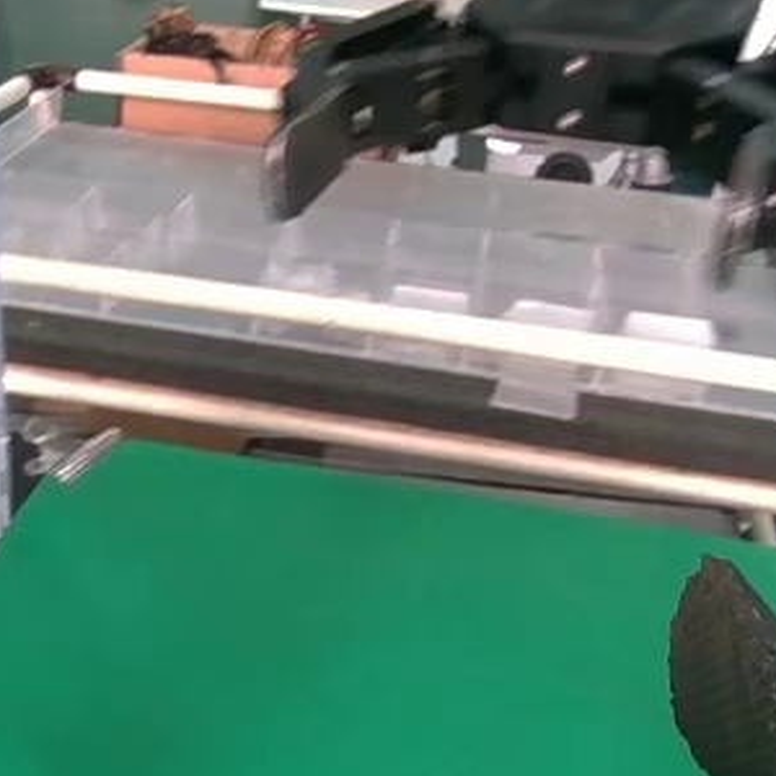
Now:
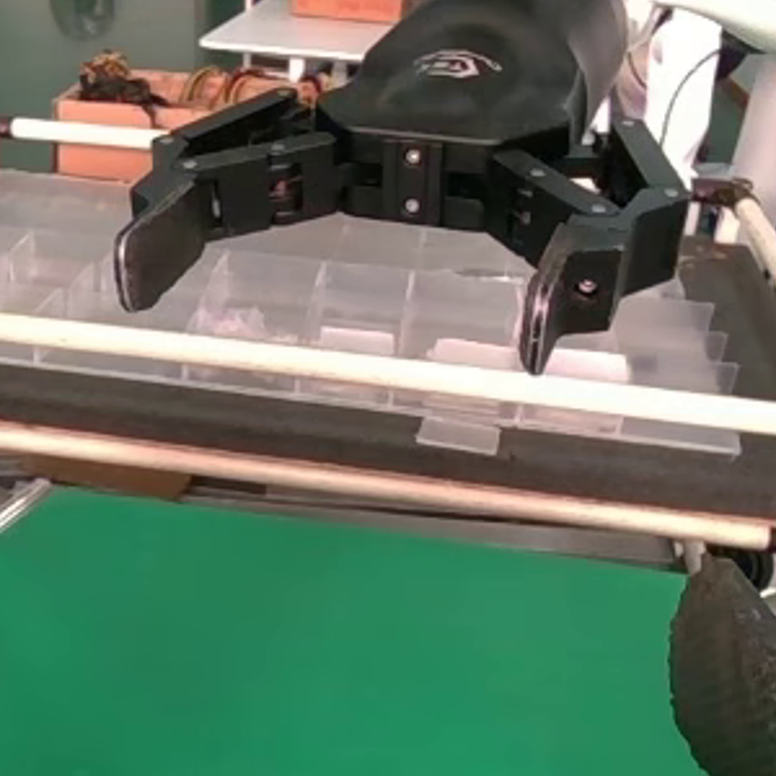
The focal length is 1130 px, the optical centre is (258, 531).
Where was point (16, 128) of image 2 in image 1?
[81, 80]
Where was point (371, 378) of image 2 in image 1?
[447, 337]
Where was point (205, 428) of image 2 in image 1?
[274, 384]
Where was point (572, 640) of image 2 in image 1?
[658, 607]
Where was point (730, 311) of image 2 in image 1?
out of view
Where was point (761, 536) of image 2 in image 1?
out of view
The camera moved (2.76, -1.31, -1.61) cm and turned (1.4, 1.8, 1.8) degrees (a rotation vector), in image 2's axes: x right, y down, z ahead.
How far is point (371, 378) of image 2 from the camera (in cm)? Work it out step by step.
Same point in image 1: (447, 337)
Lens distortion: small
Without the rotation = (447, 337) rotated by (-1.4, -1.8, -1.8) degrees = (404, 361)
Disparity in x = 404 - 371 = 33 px
Pixels from centre = 404 - 258 = 146 px
Depth = (focal length * move right - pixels from centre * move ahead) / disparity = (1130 * 2.76 - 146 * (-1.61)) / 33 = (3118.8 - (-235.06)) / 33 = 3353.86 / 33 = 101.6 cm
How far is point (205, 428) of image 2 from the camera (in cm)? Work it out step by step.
Same point in image 1: (274, 384)
Lens distortion: small
Without the rotation = (274, 384) rotated by (-1.4, -1.8, -1.8) degrees = (234, 412)
Disparity in x = 234 - 205 = 29 px
Pixels from centre = 234 - 258 = -24 px
Depth = (focal length * move right - pixels from centre * move ahead) / disparity = (1130 * 2.76 - (-24) * (-1.61)) / 29 = (3118.8 - 38.64) / 29 = 3080.16 / 29 = 106.2 cm
